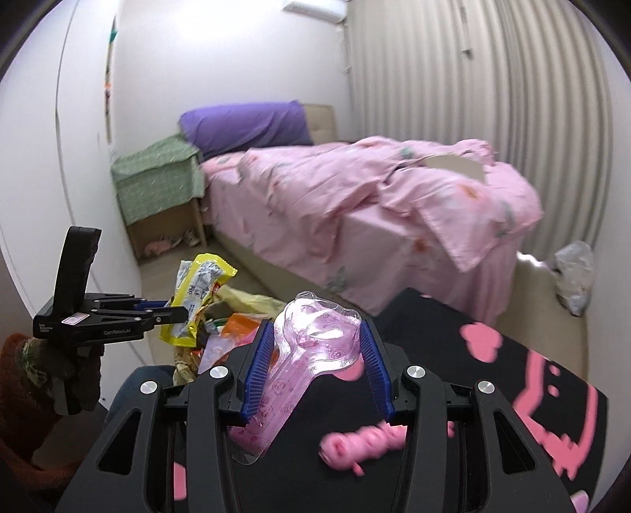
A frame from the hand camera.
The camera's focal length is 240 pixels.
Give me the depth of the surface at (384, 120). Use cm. 217.0 cm
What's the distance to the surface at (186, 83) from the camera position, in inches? 54.1 in
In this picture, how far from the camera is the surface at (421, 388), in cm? 6.5 cm
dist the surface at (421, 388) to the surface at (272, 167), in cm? 74.6 cm
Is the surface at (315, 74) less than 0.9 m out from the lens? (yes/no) No
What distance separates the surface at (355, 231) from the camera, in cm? 59.5 cm
